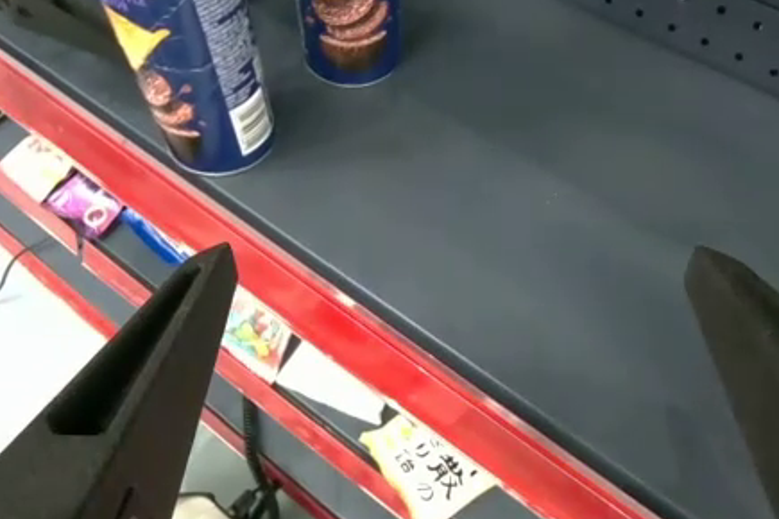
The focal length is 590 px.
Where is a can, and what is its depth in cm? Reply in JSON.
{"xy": [174, 4], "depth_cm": 24.1}
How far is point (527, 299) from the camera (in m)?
0.297
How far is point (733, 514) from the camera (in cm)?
24.6
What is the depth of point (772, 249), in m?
0.321
